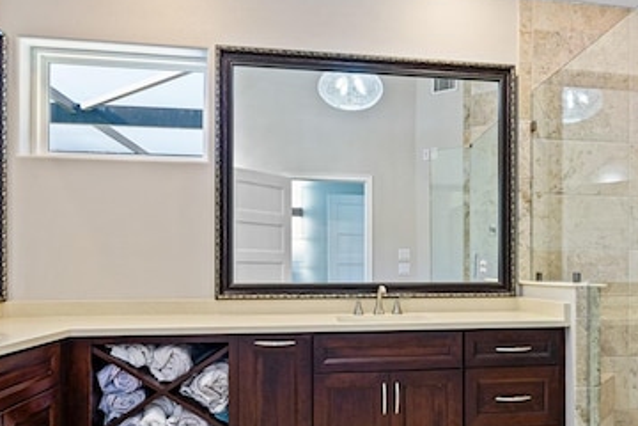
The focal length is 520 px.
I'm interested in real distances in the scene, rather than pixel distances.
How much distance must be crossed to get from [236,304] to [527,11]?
219 centimetres

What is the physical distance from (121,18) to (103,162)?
695mm

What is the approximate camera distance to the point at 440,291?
2.69 meters

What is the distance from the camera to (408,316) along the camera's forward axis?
2.45 metres

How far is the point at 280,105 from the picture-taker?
2.79 meters

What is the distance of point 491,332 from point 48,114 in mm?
2360

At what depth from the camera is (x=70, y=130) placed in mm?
2824

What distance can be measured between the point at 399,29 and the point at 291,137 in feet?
2.68

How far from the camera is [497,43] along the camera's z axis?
2.84 meters

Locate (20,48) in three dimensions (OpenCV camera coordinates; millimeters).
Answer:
(-1359, -743, 2797)

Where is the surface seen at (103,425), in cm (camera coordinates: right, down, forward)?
(-85, 86, 219)

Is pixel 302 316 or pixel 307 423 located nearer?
pixel 307 423

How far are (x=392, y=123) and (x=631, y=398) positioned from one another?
173cm

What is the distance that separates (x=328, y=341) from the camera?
2.20 m

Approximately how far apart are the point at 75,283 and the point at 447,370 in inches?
70.9

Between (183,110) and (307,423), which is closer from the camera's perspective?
(307,423)

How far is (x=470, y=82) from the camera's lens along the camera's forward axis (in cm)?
283

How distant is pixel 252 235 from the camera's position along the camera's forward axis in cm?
273

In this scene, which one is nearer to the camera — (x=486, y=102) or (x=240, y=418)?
(x=240, y=418)

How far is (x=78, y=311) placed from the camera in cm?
266

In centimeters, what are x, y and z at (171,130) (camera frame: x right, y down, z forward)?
(-71, -39, 282)
